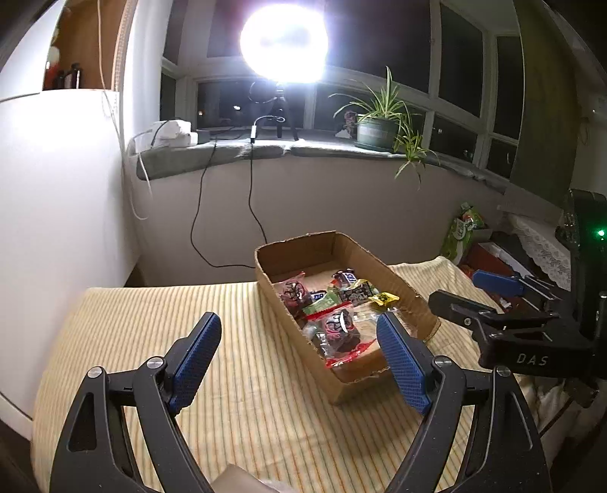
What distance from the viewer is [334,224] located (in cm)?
72.5

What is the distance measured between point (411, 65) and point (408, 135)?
1219 millimetres

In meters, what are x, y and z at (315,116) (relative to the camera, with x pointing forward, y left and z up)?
(1.201, -0.093, 0.792)

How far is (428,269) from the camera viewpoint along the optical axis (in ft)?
1.448

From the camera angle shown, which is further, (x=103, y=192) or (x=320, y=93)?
(x=320, y=93)

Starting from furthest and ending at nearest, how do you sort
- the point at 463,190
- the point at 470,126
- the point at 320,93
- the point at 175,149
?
the point at 470,126, the point at 320,93, the point at 463,190, the point at 175,149

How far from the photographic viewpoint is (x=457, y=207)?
0.799m

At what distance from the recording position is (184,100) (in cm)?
95.8

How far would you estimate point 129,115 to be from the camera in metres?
0.446

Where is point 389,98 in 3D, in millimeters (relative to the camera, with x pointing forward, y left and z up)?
(597, -291, 502)

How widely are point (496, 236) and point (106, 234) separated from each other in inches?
58.13

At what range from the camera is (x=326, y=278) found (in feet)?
1.318

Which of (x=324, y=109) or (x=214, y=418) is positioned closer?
(x=214, y=418)

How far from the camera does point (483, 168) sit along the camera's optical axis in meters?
1.518

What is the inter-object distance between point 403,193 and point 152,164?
77.8 centimetres

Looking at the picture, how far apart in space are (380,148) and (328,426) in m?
0.725

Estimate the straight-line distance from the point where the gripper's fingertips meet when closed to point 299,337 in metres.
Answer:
0.134

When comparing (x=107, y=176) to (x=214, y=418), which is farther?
(x=107, y=176)

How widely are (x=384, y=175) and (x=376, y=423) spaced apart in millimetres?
662

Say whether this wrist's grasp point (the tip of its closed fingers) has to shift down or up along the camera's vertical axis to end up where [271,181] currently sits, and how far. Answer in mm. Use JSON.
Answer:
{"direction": "up", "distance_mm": 228}

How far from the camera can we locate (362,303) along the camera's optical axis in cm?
31.1

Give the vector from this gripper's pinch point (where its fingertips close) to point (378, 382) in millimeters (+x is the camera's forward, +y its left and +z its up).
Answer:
(96, -90, -113)

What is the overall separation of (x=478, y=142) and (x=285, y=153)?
1967mm

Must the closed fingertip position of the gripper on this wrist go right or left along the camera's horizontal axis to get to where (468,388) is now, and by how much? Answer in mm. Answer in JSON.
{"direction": "right", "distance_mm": 61}

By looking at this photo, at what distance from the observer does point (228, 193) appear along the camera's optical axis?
0.595m

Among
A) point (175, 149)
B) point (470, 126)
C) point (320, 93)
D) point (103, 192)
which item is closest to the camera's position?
point (103, 192)

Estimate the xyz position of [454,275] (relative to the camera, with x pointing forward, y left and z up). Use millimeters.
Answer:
(425, -335, -51)
